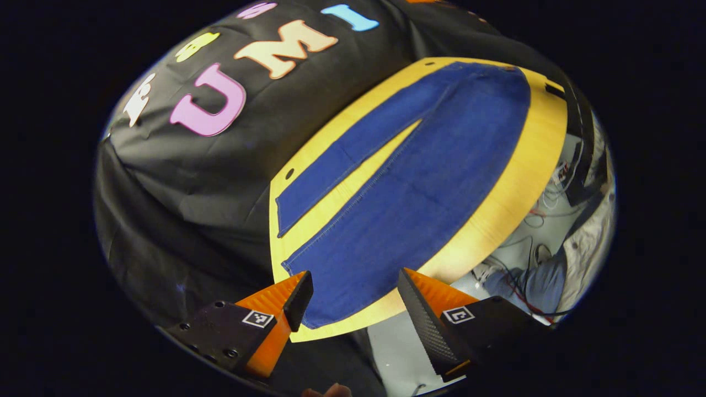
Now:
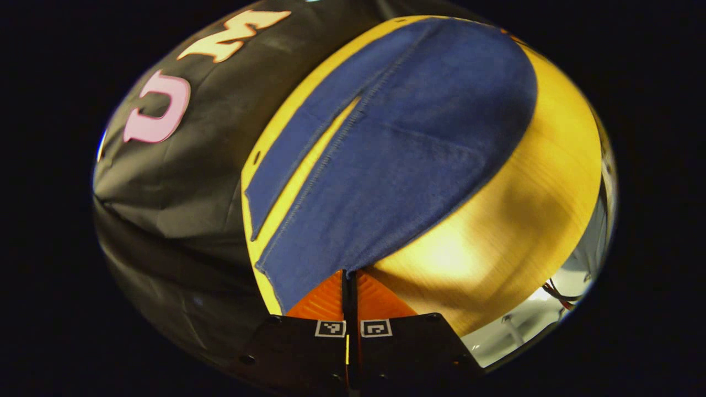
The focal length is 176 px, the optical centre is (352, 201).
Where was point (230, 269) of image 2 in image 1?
[239, 262]
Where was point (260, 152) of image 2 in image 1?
[294, 170]
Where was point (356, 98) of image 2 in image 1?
[382, 150]
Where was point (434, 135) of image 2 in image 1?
[418, 186]
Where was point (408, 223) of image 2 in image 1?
[394, 231]
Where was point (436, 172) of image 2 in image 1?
[413, 206]
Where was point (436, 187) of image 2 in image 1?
[411, 214]
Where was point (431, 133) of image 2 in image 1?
[417, 184]
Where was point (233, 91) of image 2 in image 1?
[279, 111]
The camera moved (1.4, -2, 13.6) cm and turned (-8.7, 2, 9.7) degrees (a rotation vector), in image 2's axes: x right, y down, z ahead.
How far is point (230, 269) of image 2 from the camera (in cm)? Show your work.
Match in image 1: (239, 262)
Lens distortion: too large to triangulate
Estimated depth: about 64.9 cm
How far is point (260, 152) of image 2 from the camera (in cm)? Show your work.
Match in image 1: (294, 170)
Lens distortion: too large to triangulate
Estimated depth: about 53.0 cm
